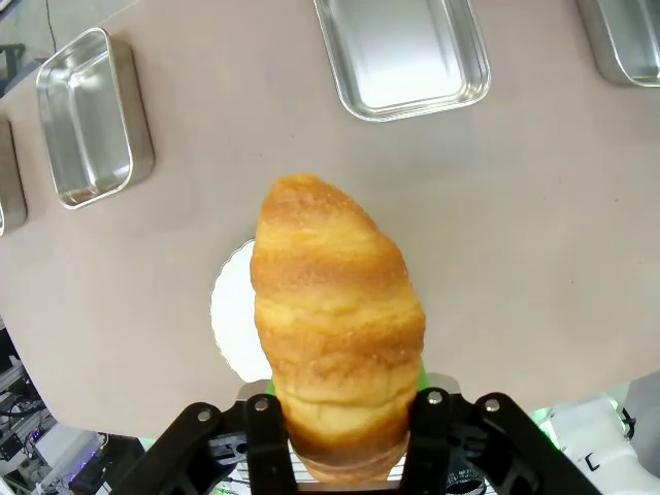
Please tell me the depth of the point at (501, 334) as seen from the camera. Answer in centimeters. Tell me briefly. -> The point at (501, 334) lies at roughly 36.5 cm from the camera.
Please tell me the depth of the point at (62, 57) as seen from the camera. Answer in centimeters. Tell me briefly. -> The point at (62, 57) lies at roughly 29.0 cm from the camera.
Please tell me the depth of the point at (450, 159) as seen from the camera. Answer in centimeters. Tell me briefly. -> The point at (450, 159) lies at roughly 32.1 cm from the camera.
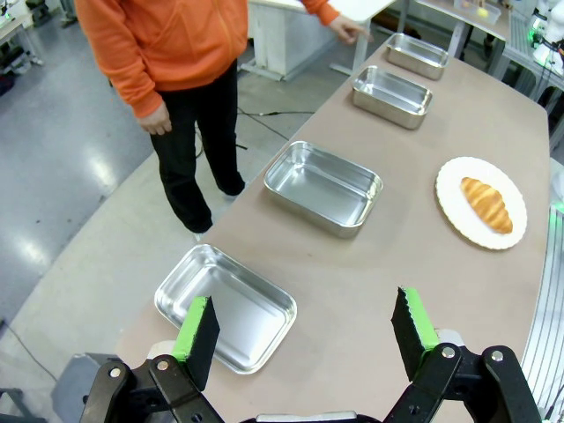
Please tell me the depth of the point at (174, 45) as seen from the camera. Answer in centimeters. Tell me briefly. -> The point at (174, 45) lies at roughly 64.1 cm from the camera.
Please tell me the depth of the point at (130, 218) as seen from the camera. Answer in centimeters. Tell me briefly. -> The point at (130, 218) lies at roughly 163.8 cm from the camera.
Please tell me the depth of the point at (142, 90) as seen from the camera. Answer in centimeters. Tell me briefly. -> The point at (142, 90) lies at roughly 67.9 cm from the camera.
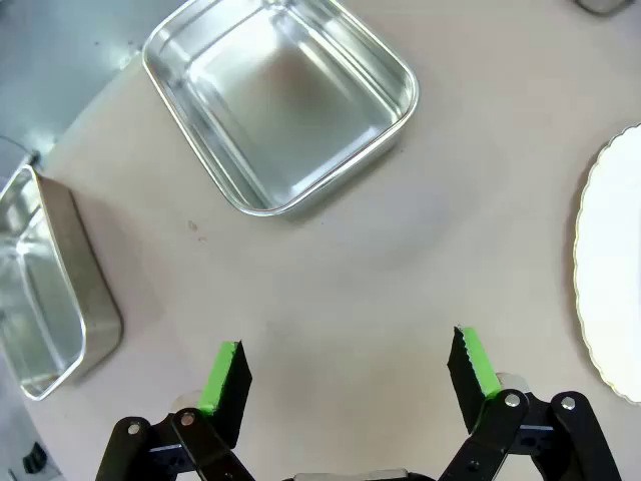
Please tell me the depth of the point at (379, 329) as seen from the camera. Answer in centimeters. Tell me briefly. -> The point at (379, 329) lies at roughly 23.2 cm from the camera.
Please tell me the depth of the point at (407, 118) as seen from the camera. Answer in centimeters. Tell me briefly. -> The point at (407, 118) lies at roughly 18.4 cm from the camera.
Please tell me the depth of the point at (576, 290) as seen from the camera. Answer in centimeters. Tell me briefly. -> The point at (576, 290) lies at roughly 19.6 cm from the camera.
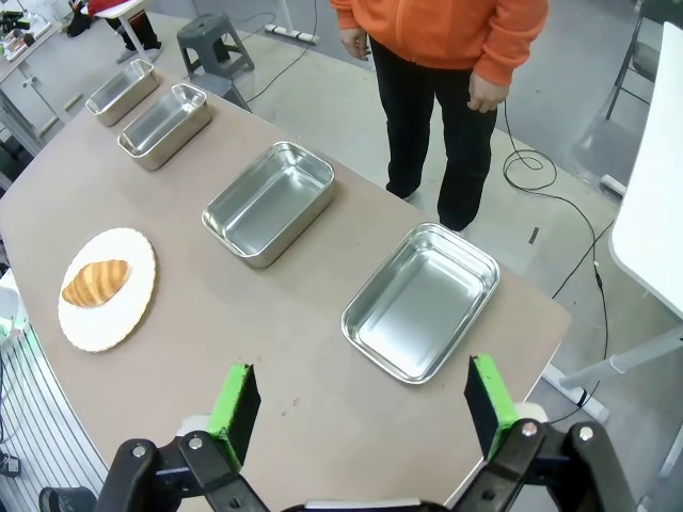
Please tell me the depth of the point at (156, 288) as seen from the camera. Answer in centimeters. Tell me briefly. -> The point at (156, 288) lies at roughly 55.7 cm from the camera.
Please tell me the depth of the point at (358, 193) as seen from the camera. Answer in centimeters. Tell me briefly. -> The point at (358, 193) lies at roughly 57.9 cm from the camera.
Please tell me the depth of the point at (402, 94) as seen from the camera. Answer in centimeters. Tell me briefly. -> The point at (402, 94) lies at roughly 103.1 cm from the camera.
